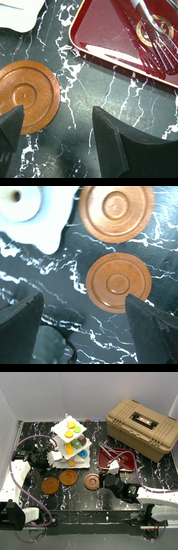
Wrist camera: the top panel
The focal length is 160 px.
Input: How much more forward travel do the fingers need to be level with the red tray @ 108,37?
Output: 0.142 metres.
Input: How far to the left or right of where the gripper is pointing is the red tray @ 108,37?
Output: 0.077 metres to the right.
